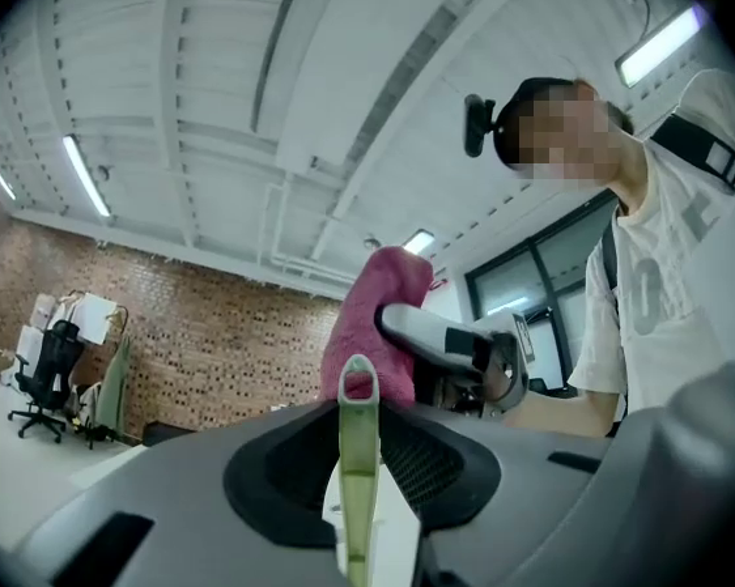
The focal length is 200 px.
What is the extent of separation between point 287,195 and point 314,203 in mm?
465

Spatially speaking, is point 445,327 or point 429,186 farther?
point 429,186

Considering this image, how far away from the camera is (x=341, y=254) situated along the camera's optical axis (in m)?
2.80

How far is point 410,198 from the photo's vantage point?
1986 mm

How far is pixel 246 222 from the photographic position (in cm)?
220.5

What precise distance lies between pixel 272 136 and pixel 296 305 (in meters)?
2.13

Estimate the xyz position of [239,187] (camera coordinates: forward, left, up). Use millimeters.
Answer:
(1767, 1357, 1169)

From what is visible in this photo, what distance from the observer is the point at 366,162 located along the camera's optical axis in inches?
58.31

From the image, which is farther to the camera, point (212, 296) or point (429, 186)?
point (212, 296)

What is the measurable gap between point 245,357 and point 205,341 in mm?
535

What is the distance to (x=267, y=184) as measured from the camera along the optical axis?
1449 mm

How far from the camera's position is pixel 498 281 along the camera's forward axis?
2.33 m

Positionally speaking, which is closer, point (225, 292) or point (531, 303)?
point (531, 303)

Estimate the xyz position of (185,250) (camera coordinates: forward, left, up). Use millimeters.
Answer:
(2176, 2602, 659)

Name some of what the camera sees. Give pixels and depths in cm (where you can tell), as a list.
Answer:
- handle (356,483)
- cloth (370,330): 13.6 cm

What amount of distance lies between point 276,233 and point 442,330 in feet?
7.56

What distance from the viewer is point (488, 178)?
1.69m

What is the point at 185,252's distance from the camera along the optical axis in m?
2.16
